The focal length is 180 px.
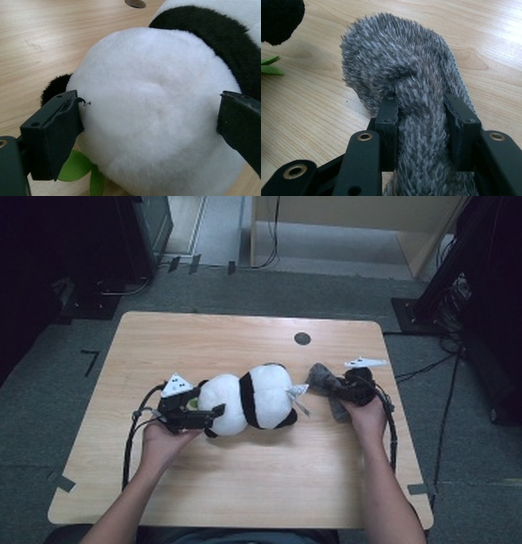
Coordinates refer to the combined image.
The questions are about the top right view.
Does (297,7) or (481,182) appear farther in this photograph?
(297,7)

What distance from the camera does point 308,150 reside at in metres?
0.141

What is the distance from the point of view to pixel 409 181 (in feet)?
0.236

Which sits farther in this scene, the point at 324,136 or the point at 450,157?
the point at 324,136

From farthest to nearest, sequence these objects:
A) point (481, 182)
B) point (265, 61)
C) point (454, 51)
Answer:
point (265, 61)
point (454, 51)
point (481, 182)

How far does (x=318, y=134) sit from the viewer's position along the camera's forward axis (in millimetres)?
146

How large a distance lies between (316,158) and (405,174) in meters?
0.089

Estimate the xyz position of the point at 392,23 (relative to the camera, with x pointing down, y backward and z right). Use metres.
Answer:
(-0.043, -0.102, 0.001)

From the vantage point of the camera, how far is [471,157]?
2.86 inches

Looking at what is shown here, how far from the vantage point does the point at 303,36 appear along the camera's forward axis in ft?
0.679

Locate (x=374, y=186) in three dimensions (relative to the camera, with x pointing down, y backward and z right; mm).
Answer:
(24, -49, -5)

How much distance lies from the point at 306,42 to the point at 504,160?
0.213 m

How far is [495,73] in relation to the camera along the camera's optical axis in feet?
0.482

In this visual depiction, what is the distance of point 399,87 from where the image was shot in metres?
0.087

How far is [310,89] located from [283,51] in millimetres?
68

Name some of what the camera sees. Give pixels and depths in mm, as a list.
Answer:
- light wooden counter [519, 53]: 153 mm

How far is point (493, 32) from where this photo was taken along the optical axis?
0.557 ft

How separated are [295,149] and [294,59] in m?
0.098
